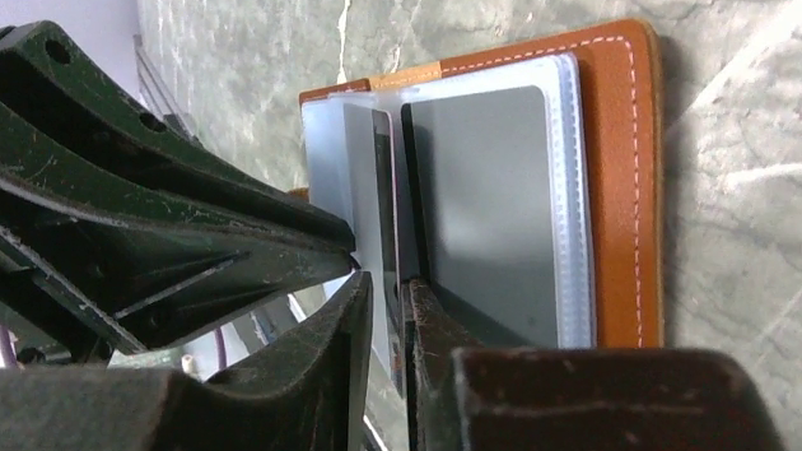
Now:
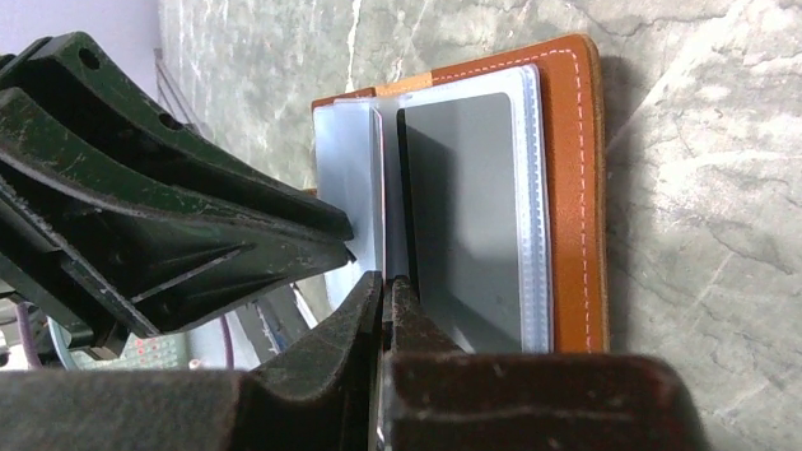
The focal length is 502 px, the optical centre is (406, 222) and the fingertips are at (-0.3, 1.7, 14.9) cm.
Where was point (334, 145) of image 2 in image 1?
[327, 143]
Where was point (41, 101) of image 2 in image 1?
[4, 98]
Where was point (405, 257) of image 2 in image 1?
[415, 263]
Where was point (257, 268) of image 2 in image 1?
[253, 278]
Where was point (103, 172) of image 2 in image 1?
[78, 177]
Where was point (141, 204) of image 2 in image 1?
[122, 212]
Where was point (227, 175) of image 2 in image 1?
[216, 181]
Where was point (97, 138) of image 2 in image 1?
[70, 139]
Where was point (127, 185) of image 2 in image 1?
[106, 191]
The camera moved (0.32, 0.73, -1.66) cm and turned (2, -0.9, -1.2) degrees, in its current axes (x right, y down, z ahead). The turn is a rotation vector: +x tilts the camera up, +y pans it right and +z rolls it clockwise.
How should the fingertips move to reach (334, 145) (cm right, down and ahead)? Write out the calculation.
Match in image 1: (327, 143)
Lens distortion: small
Without the rotation = (327, 143) rotated by (-2, 0.9, 1.2) degrees = (337, 159)
Shift in y = 159 - 145 = 14 px
Pixels from centre = 159 - 222 = -63 px
Depth = (focal length * move down - pixels from centre * move ahead) / shift = (502 * 0.73 - (-63) * (-1.66)) / 14 = (366.46 - 104.58) / 14 = 261.88 / 14 = 18.7 cm
Right of the camera = (x - centre x) * depth / focal length = (334 - 406) * 18.7 / 502 = -2.7 cm
Down from the camera = (y - centre y) * depth / focal length = (145 - 222) * 18.7 / 502 = -2.9 cm
From the fingertips = (right, down, depth) - fingertips = (-2.7, -2.9, 18.7) - (-0.3, 1.7, 14.9) = (-2.4, -4.6, 3.8) cm
Between the fingers? no
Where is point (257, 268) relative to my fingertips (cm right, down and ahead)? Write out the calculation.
Match in image 1: (253, 278)
Lens distortion: small
Without the rotation = (253, 278) rotated by (-2, 0.9, 1.2) degrees = (260, 292)
Shift in y = 292 - 268 = 24 px
Pixels from centre = 292 - 222 = 70 px
Depth = (focal length * move down - pixels from centre * move ahead) / shift = (502 * 0.73 - 70 * (-1.66)) / 24 = (366.46 - (-116.2)) / 24 = 482.66 / 24 = 20.1 cm
Right of the camera = (x - centre x) * depth / focal length = (257 - 406) * 20.1 / 502 = -6.0 cm
Down from the camera = (y - centre y) * depth / focal length = (268 - 222) * 20.1 / 502 = 1.8 cm
From the fingertips = (right, down, depth) - fingertips = (-6.0, 1.8, 20.1) - (-0.3, 1.7, 14.9) = (-5.7, 0.1, 5.2) cm
Between the fingers? no
